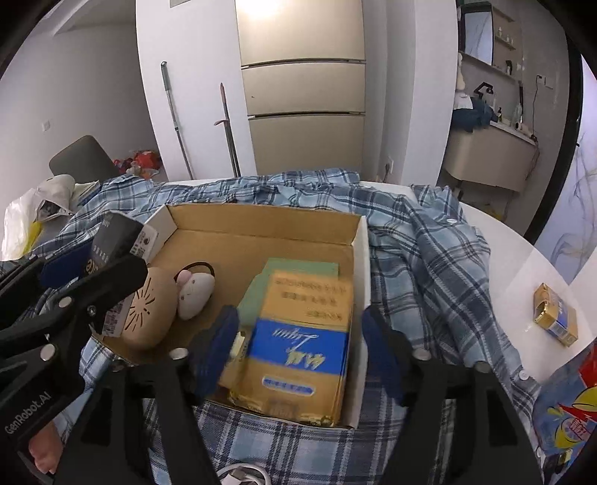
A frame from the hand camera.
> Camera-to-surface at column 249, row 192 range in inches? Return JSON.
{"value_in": 12.2}
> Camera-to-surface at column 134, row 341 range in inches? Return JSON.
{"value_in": 5.5}
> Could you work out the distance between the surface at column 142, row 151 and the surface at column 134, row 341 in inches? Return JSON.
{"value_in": 129.5}
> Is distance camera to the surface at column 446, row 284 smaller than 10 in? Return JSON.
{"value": true}
